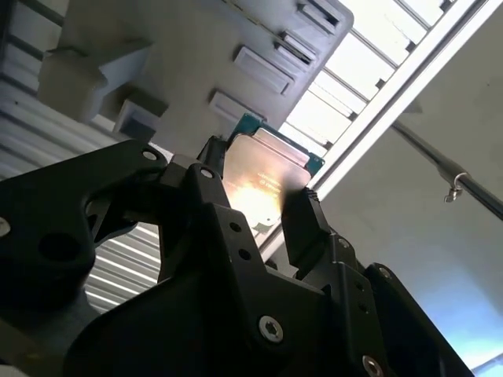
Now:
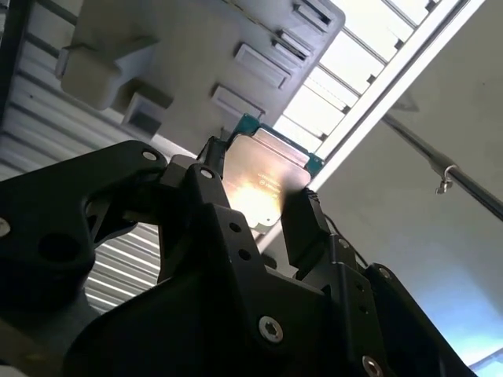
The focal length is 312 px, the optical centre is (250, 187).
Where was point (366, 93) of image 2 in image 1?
[375, 98]
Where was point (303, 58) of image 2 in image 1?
[308, 62]
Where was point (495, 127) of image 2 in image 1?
[500, 128]
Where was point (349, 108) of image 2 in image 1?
[356, 115]
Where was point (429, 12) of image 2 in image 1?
[444, 12]
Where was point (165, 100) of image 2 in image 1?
[159, 107]
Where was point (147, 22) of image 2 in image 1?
[139, 23]
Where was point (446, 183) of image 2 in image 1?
[456, 191]
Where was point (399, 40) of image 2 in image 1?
[411, 42]
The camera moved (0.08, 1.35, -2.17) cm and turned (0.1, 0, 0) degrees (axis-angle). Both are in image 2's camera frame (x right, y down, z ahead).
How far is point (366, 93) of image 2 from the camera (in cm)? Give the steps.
Match in image 1: (375, 98)
Lens distortion: small
Corrected for the turn = (375, 98) rotated by (-0.1, 0, 0) degrees = (375, 99)
Shift in x = 375 - 366 = 9 px, too small to triangulate
Depth: about 33.9 cm
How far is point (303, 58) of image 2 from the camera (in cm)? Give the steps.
Match in image 1: (308, 62)
Lens distortion: small
Corrected for the turn = (308, 62) rotated by (-0.1, 0, 0) degrees = (308, 63)
Shift in x = 308 - 303 = 5 px, too small to triangulate
Depth: about 29.0 cm
